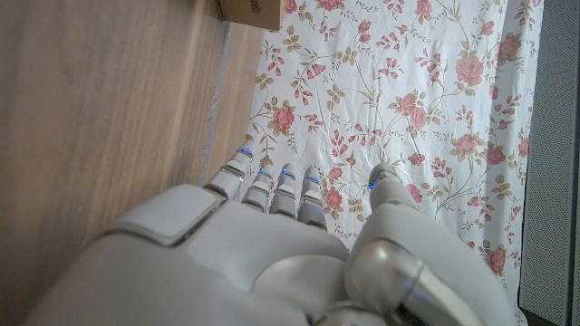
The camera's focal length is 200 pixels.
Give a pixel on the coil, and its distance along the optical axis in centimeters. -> I don't see the coil anywhere in the frame.
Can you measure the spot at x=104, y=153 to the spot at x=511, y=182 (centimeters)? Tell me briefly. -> The spot at x=104, y=153 and the spot at x=511, y=182 are 89.3 cm apart.
